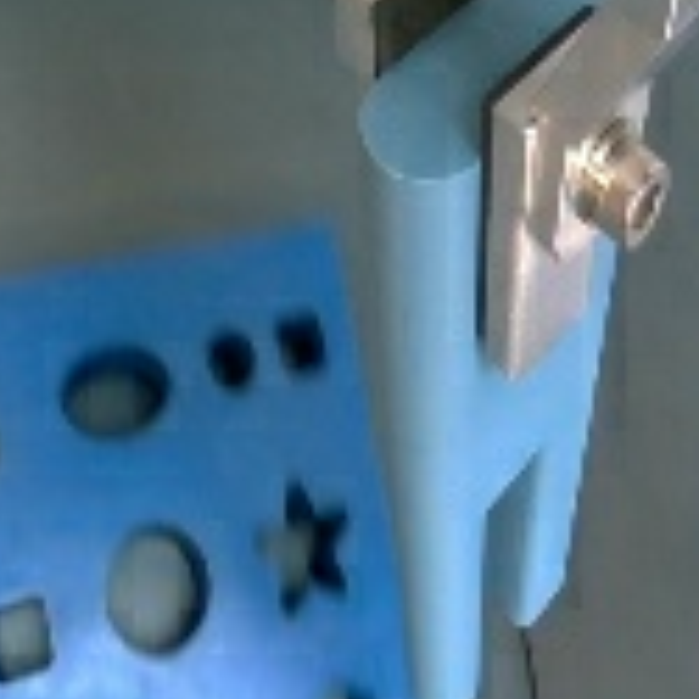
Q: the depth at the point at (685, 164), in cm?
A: 43.8 cm
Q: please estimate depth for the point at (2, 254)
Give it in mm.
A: 428 mm
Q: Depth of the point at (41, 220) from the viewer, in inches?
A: 17.2 in
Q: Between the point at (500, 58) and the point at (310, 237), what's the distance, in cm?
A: 30.1 cm
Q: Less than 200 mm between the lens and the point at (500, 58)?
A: yep
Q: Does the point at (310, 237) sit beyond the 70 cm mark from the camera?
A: nope
